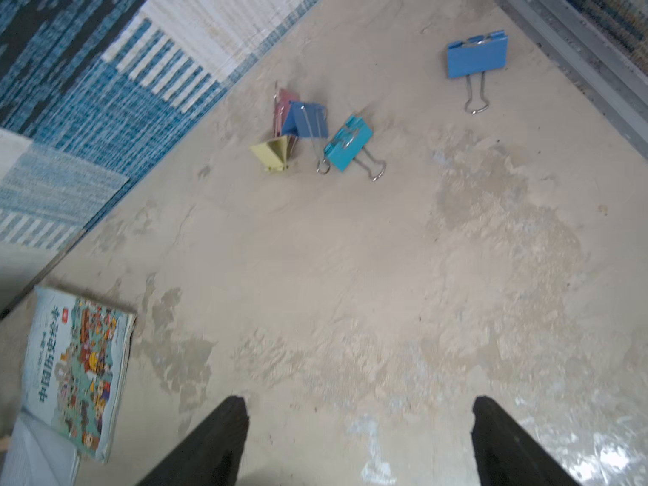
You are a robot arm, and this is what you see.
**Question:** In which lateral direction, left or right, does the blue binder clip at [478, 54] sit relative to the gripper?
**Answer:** right

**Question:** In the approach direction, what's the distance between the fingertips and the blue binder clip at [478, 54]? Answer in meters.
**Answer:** 0.249

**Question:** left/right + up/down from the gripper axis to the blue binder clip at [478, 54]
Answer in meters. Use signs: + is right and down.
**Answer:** 0.107, -0.122

